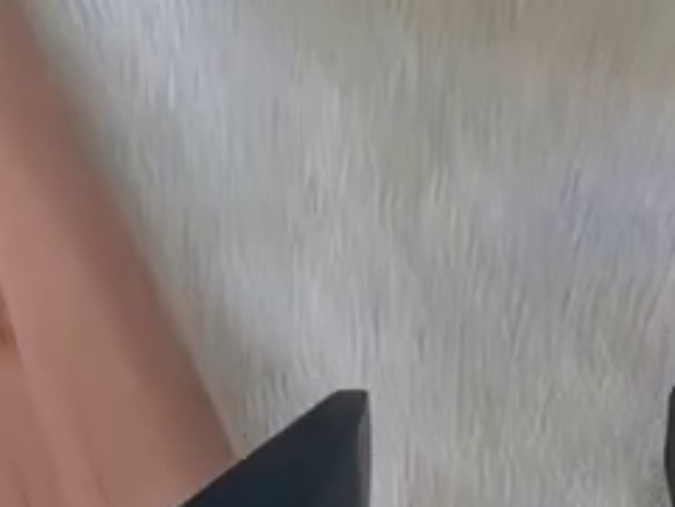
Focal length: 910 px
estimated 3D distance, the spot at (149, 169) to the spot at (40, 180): 0.021 metres
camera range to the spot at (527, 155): 0.160 metres
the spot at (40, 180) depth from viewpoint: 0.176 metres
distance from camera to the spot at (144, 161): 0.172 metres
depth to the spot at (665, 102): 0.155 metres
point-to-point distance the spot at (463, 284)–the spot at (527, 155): 0.026 metres
